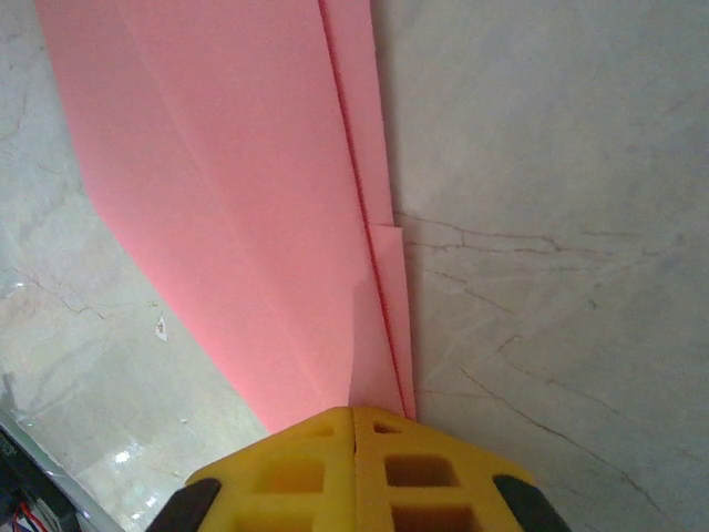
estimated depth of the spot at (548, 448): 6.9 centimeters
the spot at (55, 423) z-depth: 24.3 centimeters
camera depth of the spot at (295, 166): 7.8 centimeters
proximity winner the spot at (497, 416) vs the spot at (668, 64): the spot at (668, 64)
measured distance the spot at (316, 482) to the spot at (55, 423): 24.1 centimeters
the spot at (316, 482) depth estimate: 7.2 centimeters
